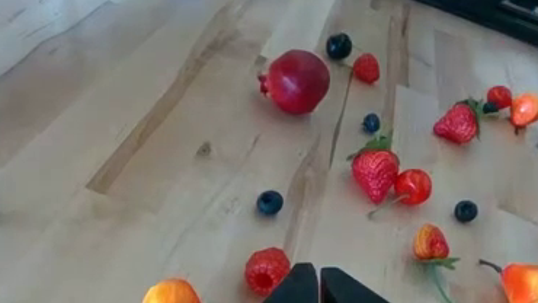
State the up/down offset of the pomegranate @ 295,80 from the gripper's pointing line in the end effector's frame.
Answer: Up 20 mm
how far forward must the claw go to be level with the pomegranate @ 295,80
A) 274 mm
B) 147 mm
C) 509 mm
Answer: A
